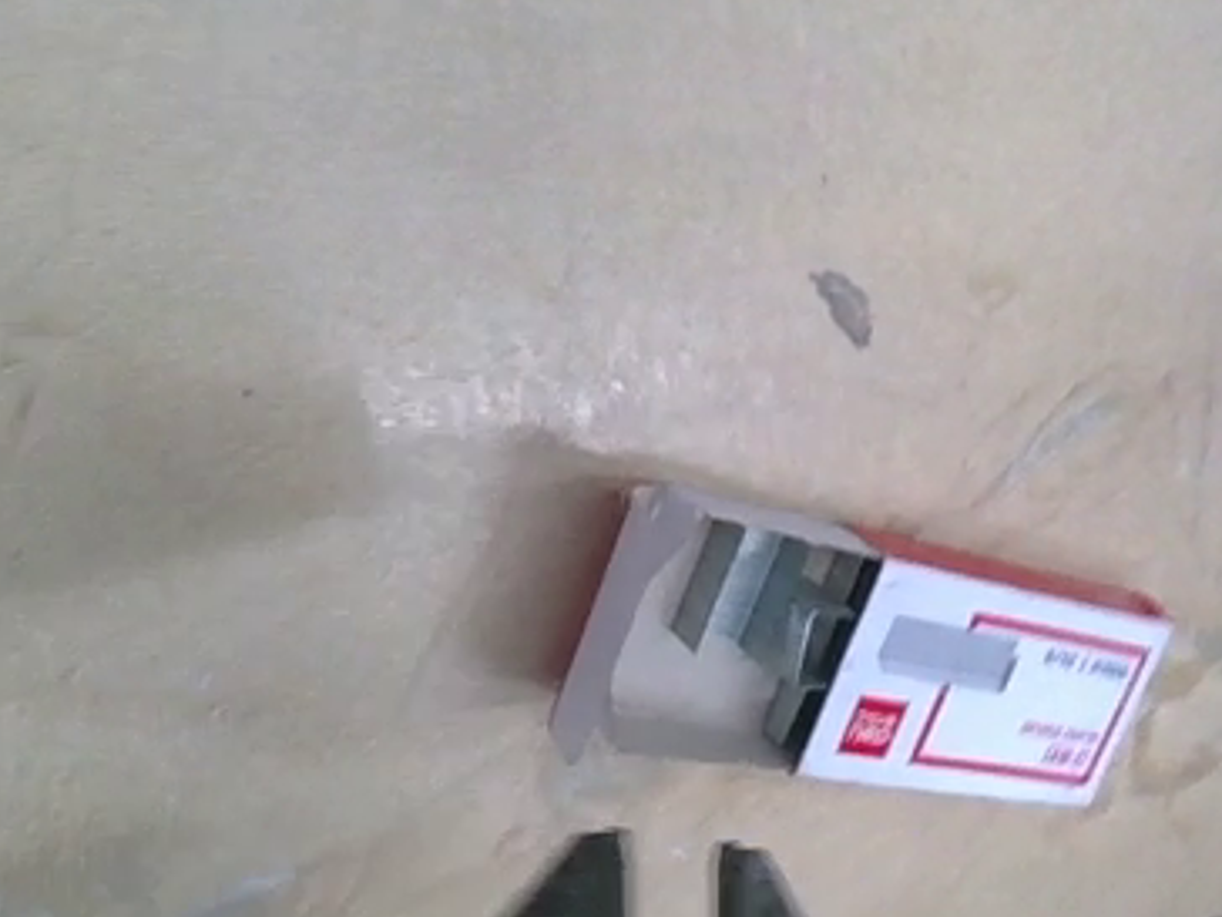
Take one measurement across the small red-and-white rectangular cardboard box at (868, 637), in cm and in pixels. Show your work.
True size ≈ 3.9 cm
Endpoints: (836, 780), (892, 534)
Apparent size = √((892 - 836)² + (780 - 534)²) = 252 px
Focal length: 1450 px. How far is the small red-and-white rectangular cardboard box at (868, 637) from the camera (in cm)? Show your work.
Distance from the camera = focal length × true size / apparent size = 1450 × 3.9 / 252 = 22.4 cm
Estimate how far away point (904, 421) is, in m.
0.221
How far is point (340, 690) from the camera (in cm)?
19.4
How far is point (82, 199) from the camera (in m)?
0.154
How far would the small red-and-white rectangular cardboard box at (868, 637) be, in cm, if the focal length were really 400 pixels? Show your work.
Distance from the camera = focal length × true size / apparent size = 400 × 3.9 / 252 = 6.2 cm
